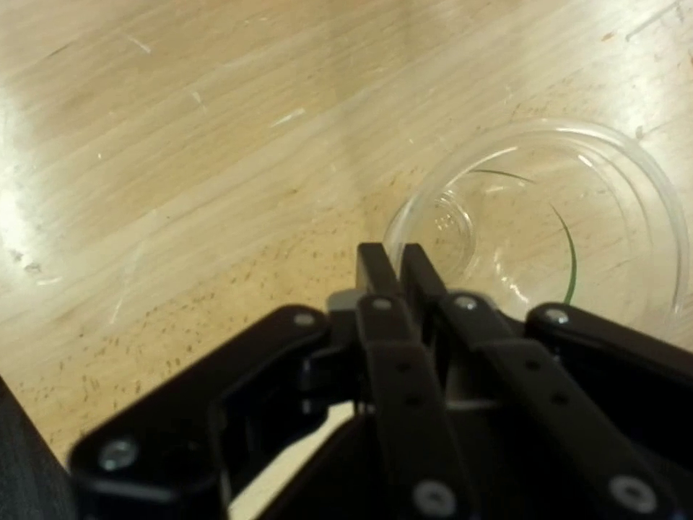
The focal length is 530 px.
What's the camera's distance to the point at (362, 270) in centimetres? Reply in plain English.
Depth: 15.7cm.
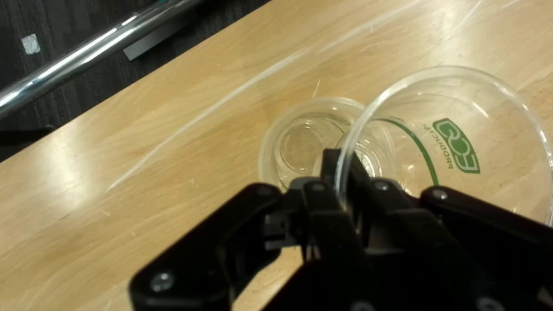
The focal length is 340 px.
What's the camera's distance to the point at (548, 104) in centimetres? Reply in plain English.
Depth: 35.1cm.
